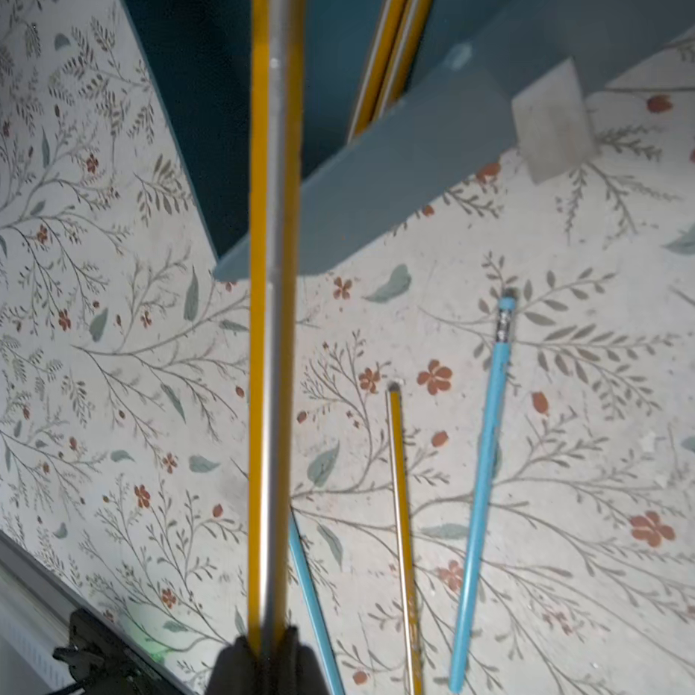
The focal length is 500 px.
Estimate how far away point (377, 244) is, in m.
0.26
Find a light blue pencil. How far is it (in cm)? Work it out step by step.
Location: (505, 304)
Opposite edges: (455, 693), (508, 293)
Size in the image = sqrt((508 - 455)^2 + (693 - 293)^2) = 403 px
Physical size: about 18.9 cm
Distance = focal length * physical size / size in the image = 500 * 18.9 / 403 = 23.4 cm
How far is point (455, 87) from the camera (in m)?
0.11
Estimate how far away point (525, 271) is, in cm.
22.3
